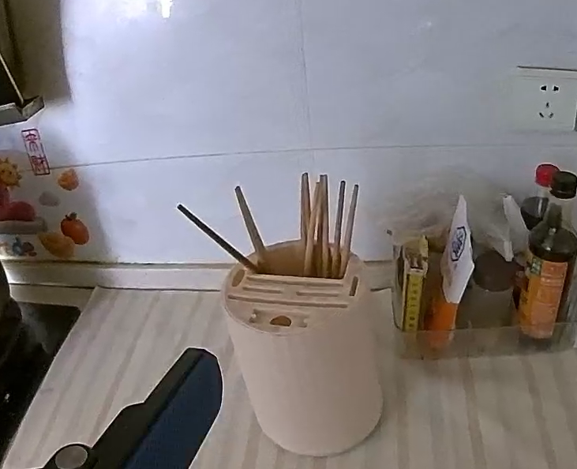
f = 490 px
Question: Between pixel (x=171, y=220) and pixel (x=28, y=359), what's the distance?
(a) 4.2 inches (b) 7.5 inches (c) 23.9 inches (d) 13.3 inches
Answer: (d)

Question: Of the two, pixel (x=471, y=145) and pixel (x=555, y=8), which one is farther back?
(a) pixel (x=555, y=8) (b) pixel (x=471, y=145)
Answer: (b)

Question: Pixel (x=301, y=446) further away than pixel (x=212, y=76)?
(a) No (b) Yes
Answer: (a)

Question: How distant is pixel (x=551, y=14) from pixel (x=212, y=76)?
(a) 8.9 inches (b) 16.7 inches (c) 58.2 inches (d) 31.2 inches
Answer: (b)

